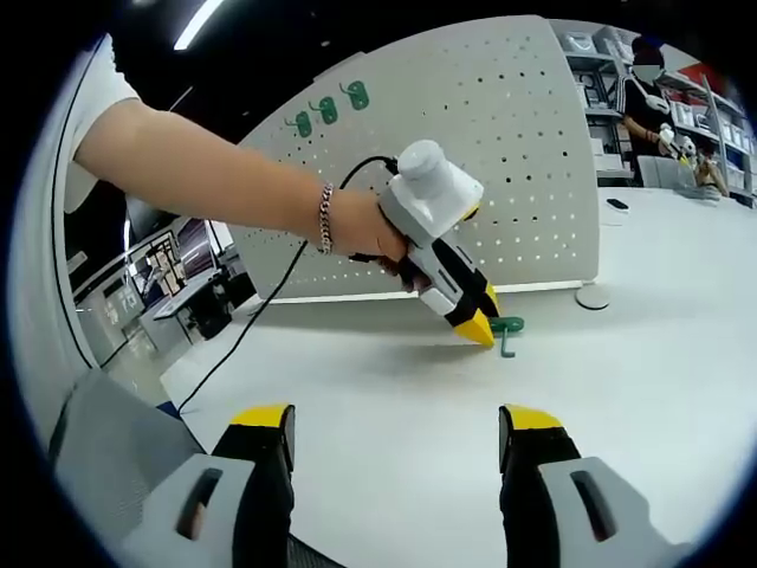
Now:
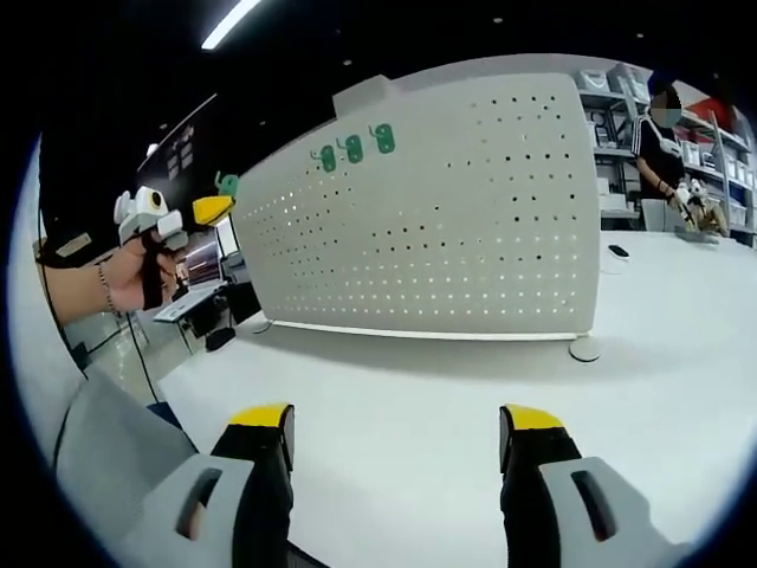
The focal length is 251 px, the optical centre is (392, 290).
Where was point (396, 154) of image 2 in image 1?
[371, 109]
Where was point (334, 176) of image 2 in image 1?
[311, 141]
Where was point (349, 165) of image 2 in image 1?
[324, 126]
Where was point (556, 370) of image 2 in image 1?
[564, 320]
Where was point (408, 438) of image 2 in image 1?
[408, 402]
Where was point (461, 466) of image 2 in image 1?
[469, 430]
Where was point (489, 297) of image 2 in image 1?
[483, 245]
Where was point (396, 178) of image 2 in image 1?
[374, 132]
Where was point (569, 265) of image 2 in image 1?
[566, 205]
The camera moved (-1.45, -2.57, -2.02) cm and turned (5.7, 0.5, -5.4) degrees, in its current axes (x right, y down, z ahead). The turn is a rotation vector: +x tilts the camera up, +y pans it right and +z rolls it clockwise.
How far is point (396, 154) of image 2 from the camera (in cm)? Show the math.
In image 1: (371, 109)
Lens distortion: too large to triangulate
Estimated depth ≈ 30.6 cm
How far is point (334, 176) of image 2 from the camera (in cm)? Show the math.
In image 1: (311, 141)
Lens distortion: too large to triangulate
Estimated depth ≈ 36.1 cm
